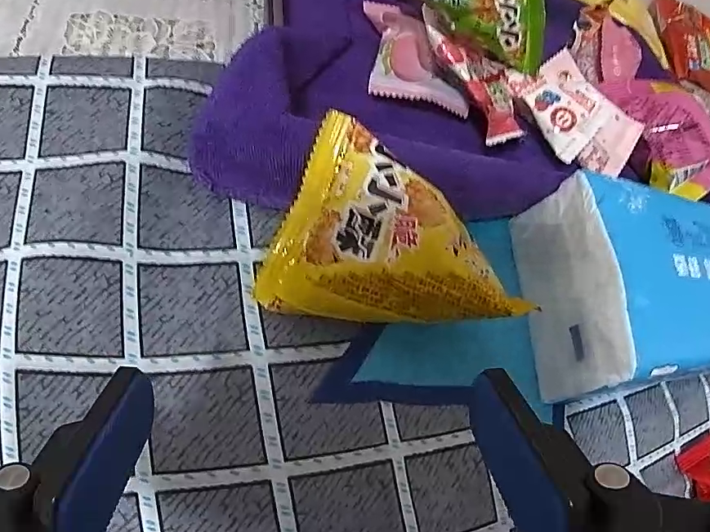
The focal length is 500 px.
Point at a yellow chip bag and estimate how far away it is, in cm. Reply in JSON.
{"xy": [378, 248], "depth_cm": 15.3}
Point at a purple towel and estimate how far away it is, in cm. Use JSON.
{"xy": [313, 85], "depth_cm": 22.9}
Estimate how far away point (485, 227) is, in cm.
22.0
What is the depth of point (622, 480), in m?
0.066
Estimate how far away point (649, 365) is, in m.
0.146
